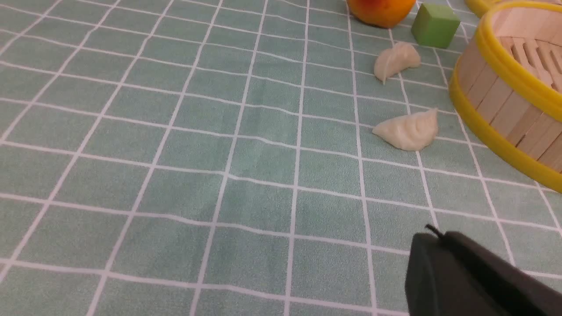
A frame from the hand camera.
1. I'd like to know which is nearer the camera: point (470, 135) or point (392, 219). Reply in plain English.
Point (392, 219) is the nearer one.
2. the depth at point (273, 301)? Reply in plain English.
The camera is 209mm from point (273, 301).
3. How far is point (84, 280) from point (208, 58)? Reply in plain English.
About 219mm.
